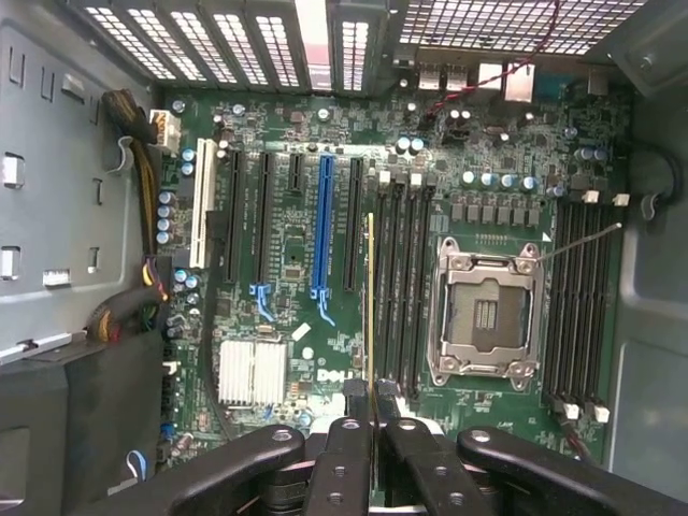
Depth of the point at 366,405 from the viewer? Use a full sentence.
The depth of the point at 366,405 is 13cm.
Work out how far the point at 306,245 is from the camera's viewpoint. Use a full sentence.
The distance between the lens and the point at 306,245 is 29cm.
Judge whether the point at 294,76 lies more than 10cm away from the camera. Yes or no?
Yes
